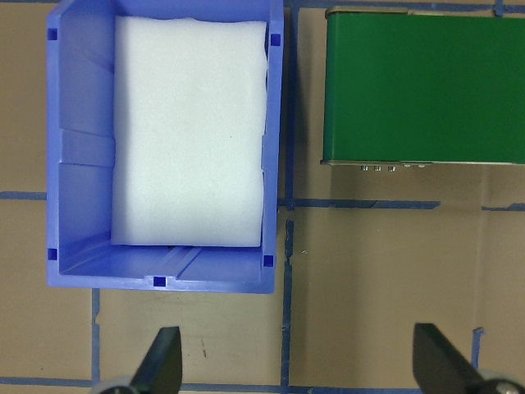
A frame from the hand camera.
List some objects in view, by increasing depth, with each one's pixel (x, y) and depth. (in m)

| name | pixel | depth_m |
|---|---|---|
| blue plastic bin | [79, 33] | 0.356 |
| green metal box | [403, 87] | 0.386 |
| white foam sheet | [190, 96] | 0.427 |

